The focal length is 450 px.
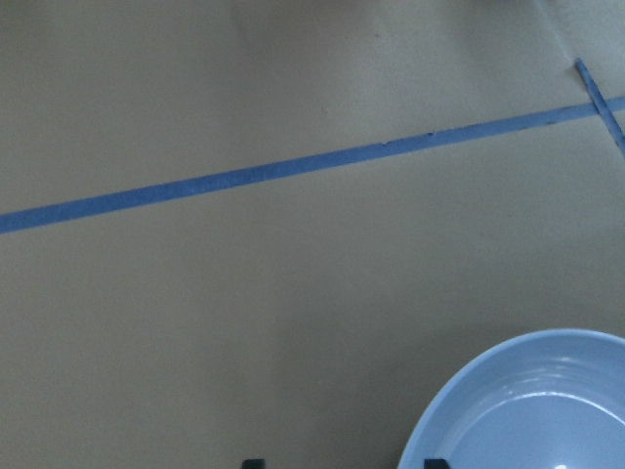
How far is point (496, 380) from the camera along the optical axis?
0.217 meters

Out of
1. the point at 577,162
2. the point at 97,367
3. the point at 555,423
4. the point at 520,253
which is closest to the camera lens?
the point at 97,367

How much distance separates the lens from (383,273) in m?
0.239

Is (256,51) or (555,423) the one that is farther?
(256,51)

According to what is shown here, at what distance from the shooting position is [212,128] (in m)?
0.250

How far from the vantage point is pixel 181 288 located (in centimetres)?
21.8

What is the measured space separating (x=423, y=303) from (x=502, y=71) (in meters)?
0.174

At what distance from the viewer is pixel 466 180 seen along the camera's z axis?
0.269 metres

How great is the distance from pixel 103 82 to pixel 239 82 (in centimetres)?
7.4

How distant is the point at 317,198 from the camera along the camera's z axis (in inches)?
9.74

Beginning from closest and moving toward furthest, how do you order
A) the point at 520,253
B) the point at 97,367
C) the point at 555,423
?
the point at 97,367
the point at 555,423
the point at 520,253

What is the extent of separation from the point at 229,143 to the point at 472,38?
0.186 meters

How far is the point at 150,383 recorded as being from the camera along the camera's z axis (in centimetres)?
20.2

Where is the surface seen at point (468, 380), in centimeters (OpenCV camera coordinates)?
(7.1, 6.6, 20.8)

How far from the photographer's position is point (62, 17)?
0.257m

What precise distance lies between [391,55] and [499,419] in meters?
0.221

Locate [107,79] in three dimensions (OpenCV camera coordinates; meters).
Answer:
(-0.112, -0.086, 0.249)

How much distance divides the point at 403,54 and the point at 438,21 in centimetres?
4.2

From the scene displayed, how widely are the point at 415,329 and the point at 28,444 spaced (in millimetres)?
180

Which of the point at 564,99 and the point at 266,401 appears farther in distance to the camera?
the point at 564,99

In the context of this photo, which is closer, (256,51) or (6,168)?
(6,168)

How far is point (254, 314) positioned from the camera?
22.0 cm

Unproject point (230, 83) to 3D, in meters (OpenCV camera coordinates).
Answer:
(-0.047, -0.089, 0.262)
